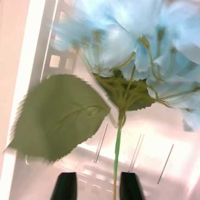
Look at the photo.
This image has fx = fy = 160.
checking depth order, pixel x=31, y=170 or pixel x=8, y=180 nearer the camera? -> Pixel x=8, y=180.
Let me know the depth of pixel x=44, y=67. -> Around 0.188 m.
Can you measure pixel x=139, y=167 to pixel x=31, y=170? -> Around 0.169 m.
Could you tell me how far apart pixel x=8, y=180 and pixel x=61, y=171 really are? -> Around 0.097 m.
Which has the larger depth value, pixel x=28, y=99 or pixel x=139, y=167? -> Pixel x=139, y=167.
